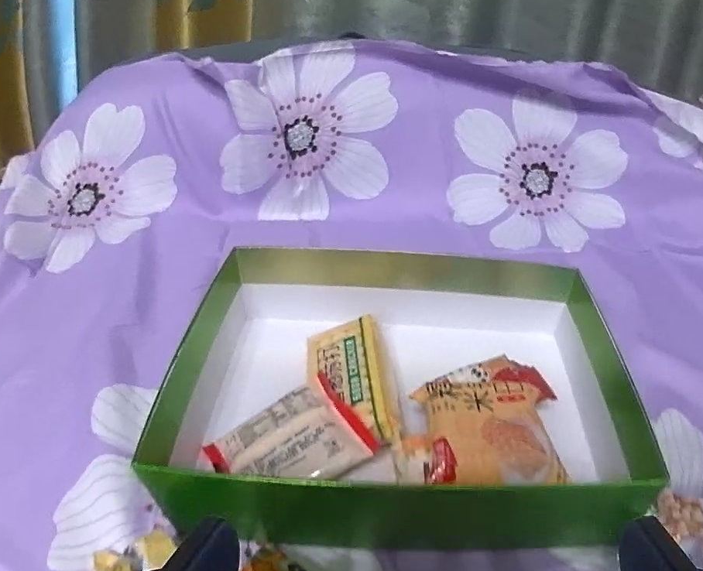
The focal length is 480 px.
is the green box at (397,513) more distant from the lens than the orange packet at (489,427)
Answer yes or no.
no

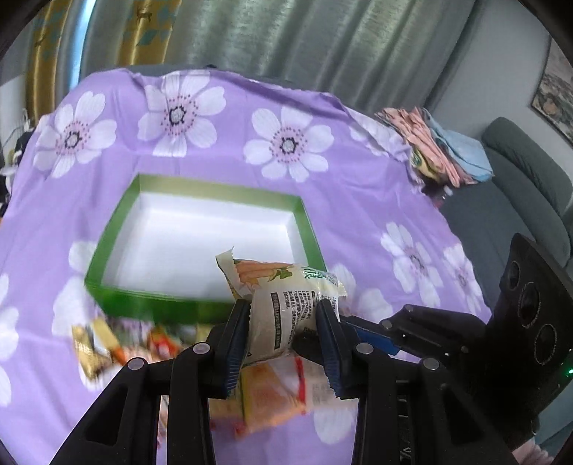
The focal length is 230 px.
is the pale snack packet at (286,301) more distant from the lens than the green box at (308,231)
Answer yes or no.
no

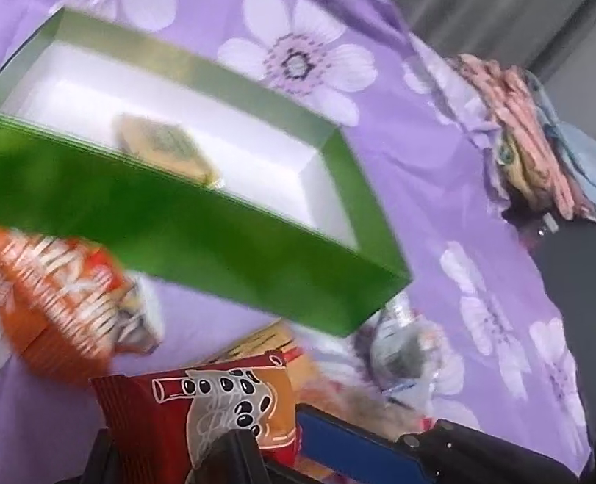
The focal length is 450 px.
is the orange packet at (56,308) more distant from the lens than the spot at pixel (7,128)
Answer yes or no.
no

